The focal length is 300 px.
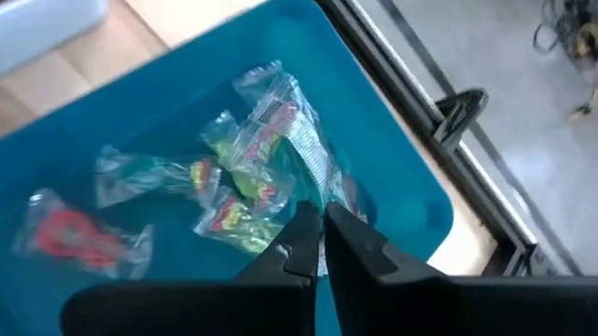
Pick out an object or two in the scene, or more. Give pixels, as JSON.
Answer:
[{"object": "clear wrapper", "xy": [301, 153]}]

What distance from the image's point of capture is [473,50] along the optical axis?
1.66 m

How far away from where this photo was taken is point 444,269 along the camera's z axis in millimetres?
278

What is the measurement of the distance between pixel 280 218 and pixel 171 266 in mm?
77

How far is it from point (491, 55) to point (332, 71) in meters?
1.94

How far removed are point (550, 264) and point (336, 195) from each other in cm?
24.9

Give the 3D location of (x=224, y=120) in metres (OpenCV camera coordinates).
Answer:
(-0.052, -0.033, 0.217)

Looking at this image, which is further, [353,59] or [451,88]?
[451,88]

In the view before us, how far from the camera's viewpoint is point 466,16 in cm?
168.2

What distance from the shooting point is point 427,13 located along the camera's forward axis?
1570mm

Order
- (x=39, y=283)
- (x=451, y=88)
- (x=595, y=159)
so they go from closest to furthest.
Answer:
1. (x=39, y=283)
2. (x=451, y=88)
3. (x=595, y=159)

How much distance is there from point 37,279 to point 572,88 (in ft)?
8.85

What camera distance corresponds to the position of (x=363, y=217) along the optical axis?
0.25 m

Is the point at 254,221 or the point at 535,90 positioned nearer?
the point at 254,221

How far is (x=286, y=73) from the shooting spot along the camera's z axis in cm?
23.3

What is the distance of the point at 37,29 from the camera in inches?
6.54

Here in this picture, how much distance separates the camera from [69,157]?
0.17 metres

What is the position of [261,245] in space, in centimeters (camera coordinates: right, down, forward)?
(-2.5, 5.3, 20.4)
